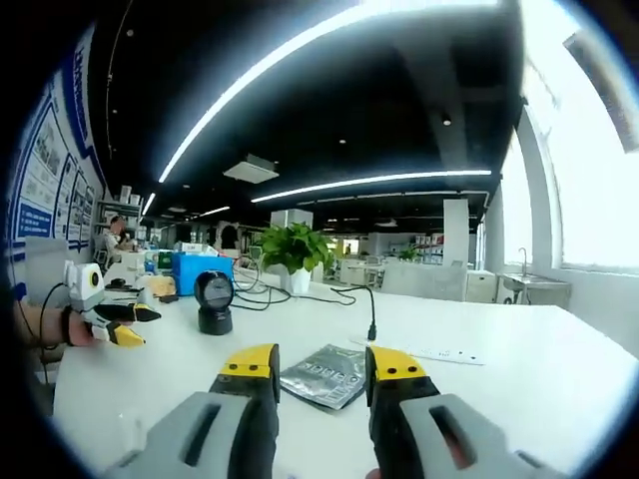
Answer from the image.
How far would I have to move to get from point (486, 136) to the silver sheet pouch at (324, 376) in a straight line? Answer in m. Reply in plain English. The direct distance between point (486, 136) and the silver sheet pouch at (324, 376) works out to 3.469 m.
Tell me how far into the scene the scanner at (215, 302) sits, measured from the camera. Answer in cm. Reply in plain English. The scanner at (215, 302) sits 37.9 cm from the camera.
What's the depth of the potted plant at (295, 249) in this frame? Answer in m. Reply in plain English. Along the camera's viewing axis, the potted plant at (295, 249) is 0.853 m out.
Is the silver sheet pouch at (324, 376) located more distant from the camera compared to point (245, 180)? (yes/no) no
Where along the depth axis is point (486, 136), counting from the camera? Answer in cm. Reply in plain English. Seen from the camera, point (486, 136) lies at a depth of 216.5 cm.
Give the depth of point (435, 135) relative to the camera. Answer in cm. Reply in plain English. From where the picture was taken, point (435, 135) is about 253.6 cm away.
